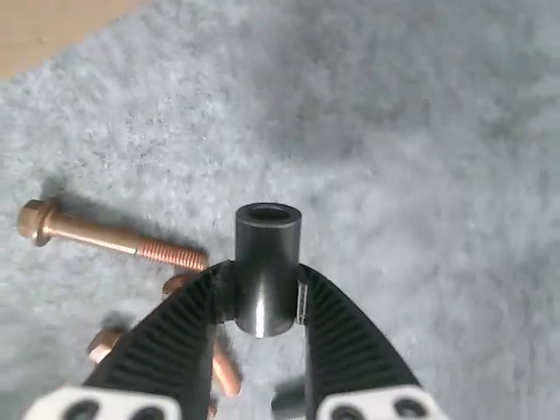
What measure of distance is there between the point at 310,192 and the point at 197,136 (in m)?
0.05

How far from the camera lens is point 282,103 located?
148mm

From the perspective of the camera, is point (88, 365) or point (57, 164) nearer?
point (57, 164)

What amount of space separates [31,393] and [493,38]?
0.905ft

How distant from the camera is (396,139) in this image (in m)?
0.15

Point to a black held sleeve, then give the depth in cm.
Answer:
(266, 231), 10.6 cm

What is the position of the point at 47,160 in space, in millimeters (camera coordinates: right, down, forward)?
(-97, -20, 160)

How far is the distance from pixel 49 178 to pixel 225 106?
0.262 ft

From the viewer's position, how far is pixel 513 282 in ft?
0.59

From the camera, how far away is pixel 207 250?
0.17 meters

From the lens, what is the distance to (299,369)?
20.4 centimetres

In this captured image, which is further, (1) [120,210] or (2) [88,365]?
(2) [88,365]

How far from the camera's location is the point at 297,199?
16.5cm

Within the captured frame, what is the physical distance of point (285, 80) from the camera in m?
0.14

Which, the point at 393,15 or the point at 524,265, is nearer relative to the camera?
the point at 393,15

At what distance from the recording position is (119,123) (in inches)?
6.02

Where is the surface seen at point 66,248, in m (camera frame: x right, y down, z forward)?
(-0.099, 0.017, 0.176)

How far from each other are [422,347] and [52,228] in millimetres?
176
